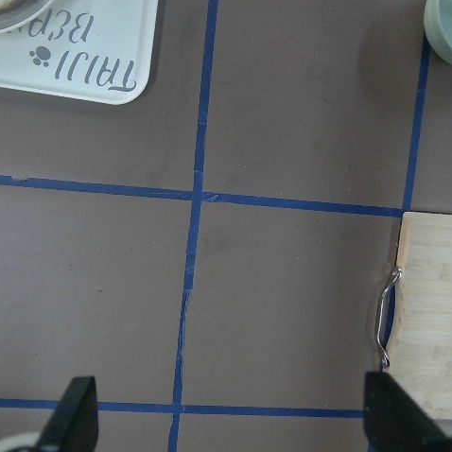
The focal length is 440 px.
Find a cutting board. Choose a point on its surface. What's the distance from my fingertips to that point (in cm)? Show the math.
Where the fingertips would meet: at (227, 383), depth ≈ 16.0 cm
Cutting board: at (442, 343), depth ≈ 50.3 cm
Ahead = object depth - fingertip depth = 50.3 - 16.0 = 34.3 cm
Right of the fingertips ≈ 27.1 cm
Down from the fingertips ≈ 7.8 cm
Straight-line distance = √(ahead² + right² + down²) = √(34.3² + 27.1² + 7.8²) = 44.4 cm
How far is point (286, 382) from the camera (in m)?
0.500
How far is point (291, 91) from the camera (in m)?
0.465
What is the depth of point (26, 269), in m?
0.456
